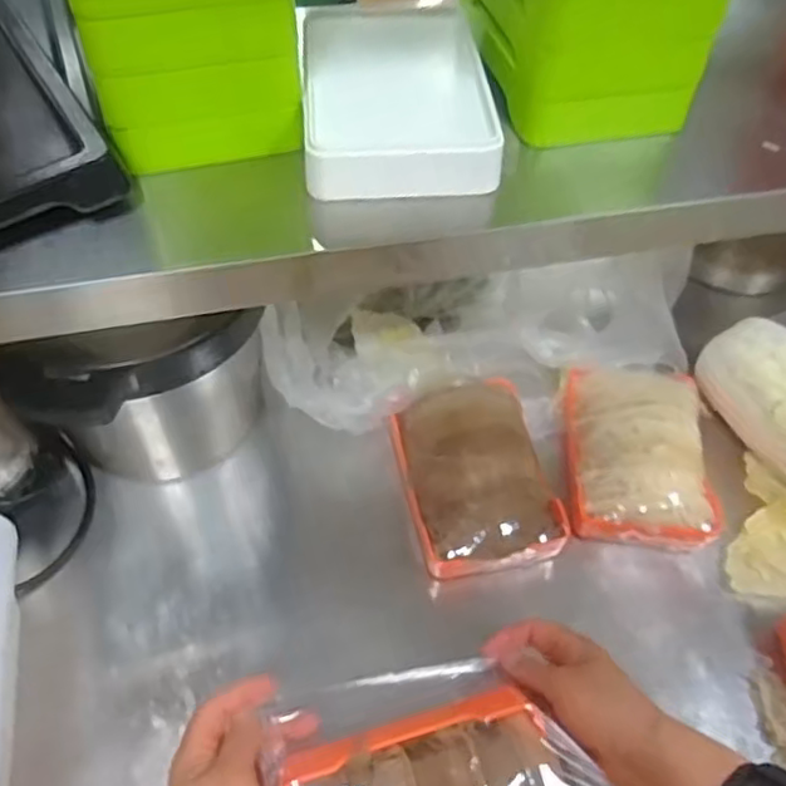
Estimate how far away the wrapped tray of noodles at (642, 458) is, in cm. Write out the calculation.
Edges: (645, 371), (645, 545)
True span ~ 15.4 cm
Apparent span = 545 - 371 = 174 px
Focal length ~ 740 px
Distance from the camera = focal length * true span / apparent span = 740 * 15.4 / 174 = 65.5 cm
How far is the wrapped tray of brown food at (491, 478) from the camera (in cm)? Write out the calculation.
Edges: (450, 386), (502, 569)
True span ~ 16.4 cm
Apparent span = sqrt((502 - 450)**2 + (569 - 386)**2) = 190 px
Distance from the camera = focal length * true span / apparent span = 740 * 16.4 / 190 = 63.9 cm
